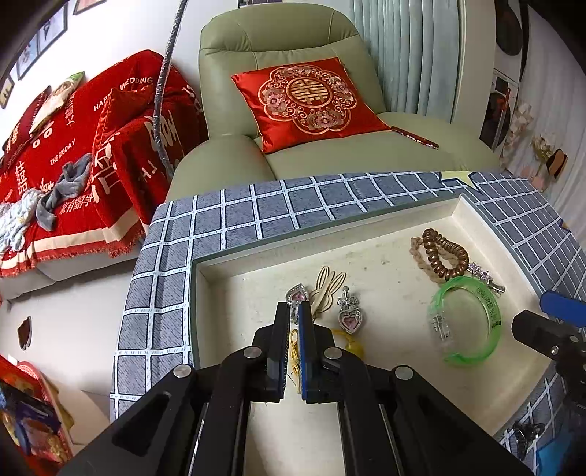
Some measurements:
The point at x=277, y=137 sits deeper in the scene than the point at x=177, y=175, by 0.145 m.
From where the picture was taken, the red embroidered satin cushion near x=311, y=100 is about 0.576 m away.
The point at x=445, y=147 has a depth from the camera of 0.522 m.
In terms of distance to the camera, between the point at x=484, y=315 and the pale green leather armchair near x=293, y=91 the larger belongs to the pale green leather armchair near x=293, y=91.
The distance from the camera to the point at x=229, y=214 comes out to 0.259 m.
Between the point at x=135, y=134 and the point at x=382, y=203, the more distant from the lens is the point at x=135, y=134.
